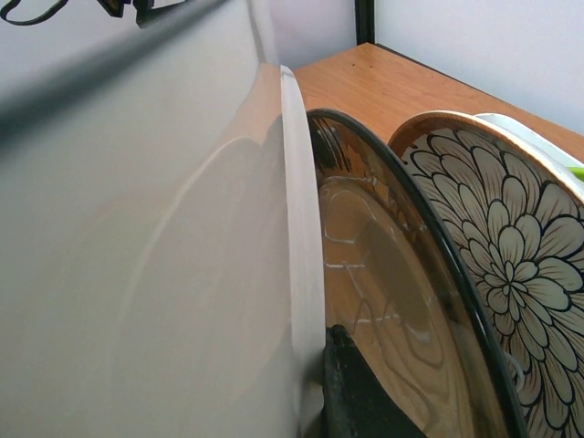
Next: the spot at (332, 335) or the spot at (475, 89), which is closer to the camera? spot at (332, 335)
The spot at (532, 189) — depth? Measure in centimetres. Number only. 16.0
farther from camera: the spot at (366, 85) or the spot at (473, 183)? spot at (366, 85)
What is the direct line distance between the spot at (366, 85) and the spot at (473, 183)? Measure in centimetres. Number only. 44.8
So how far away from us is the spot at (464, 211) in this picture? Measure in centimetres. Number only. 21.7
